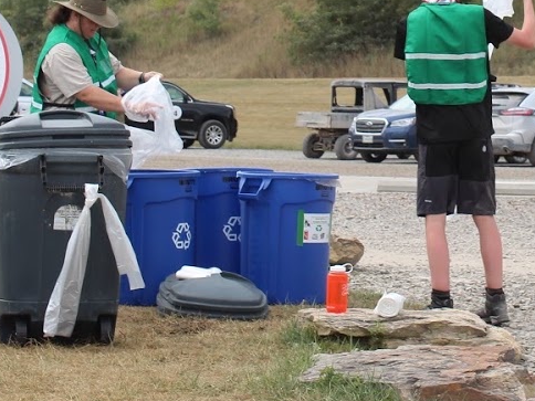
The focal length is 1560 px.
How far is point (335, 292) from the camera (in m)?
8.047
